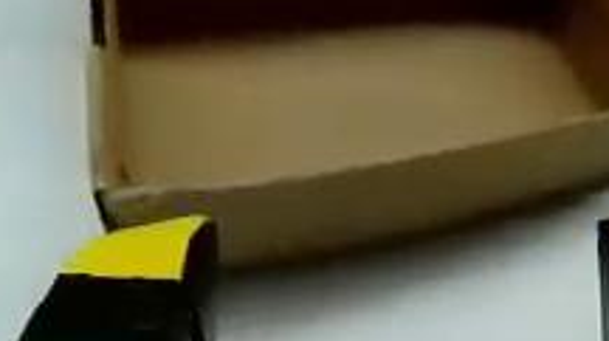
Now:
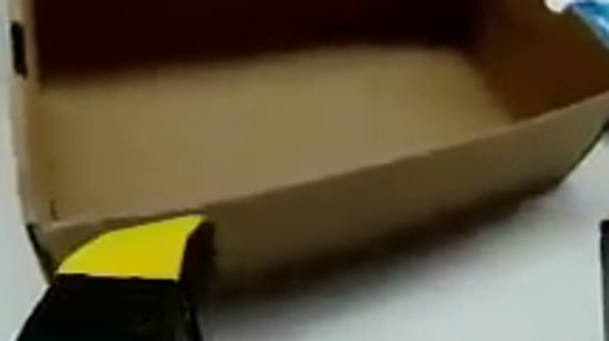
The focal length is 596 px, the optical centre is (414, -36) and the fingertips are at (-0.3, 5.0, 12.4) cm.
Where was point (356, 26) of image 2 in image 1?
[444, 6]
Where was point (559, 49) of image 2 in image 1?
out of view
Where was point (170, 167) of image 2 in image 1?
[249, 141]
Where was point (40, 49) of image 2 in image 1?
[121, 19]
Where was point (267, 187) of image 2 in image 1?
[344, 165]
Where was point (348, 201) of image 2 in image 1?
[423, 183]
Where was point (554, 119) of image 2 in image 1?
out of view
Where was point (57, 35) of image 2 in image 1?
[139, 5]
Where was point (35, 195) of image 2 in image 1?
[106, 164]
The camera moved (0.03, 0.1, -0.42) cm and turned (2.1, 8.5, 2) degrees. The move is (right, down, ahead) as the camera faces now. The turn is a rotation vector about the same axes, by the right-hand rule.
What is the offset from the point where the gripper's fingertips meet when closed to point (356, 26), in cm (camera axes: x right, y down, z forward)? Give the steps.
In image 1: (444, 6)
Lens distortion: small
Without the rotation = (444, 6) rotated by (-2.1, -8.5, -2) degrees = (357, 29)
Disparity in y = 29 - 26 = 3 px, too small to triangulate
Depth ≈ 38.7 cm
Right of the camera = (x - centre x) * depth / focal length = (356 - 414) * 38.7 / 596 = -3.8 cm
Down from the camera = (y - centre y) * depth / focal length = (26 - (-36)) * 38.7 / 596 = 4.0 cm
Offset = (right, down, depth) - fingertips = (-3.8, 4.0, 38.7) - (-0.3, 5.0, 12.4) = (-3.5, -1.0, 26.3) cm
Between the fingers? no
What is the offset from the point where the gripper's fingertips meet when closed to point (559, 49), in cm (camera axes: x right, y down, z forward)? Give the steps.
In image 1: out of view, so can't triangulate
Depth ≈ 34.6 cm
Right of the camera ≈ 8.7 cm
Down from the camera ≈ 5.1 cm
Offset = (right, down, depth) - fingertips = (8.7, 5.1, 34.6) - (-0.3, 5.0, 12.4) = (9.0, 0.1, 22.2) cm
Between the fingers? no
